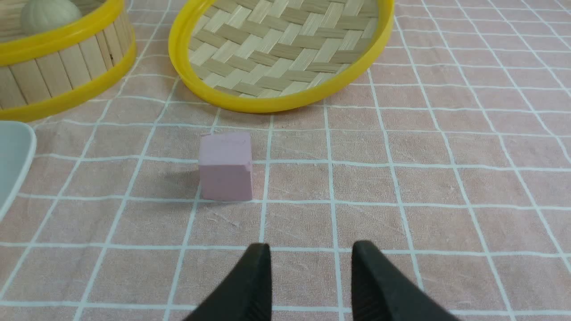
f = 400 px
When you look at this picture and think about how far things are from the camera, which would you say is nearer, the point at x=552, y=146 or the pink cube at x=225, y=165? The pink cube at x=225, y=165
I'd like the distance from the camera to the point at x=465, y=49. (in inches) Roughly 18.0 inches
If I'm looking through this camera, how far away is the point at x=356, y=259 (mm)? Roughly 108 millimeters
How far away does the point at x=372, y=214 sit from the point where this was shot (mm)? Roughly 278 millimeters
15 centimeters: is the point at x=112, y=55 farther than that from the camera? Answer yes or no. Yes
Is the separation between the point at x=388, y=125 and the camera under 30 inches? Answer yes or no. Yes
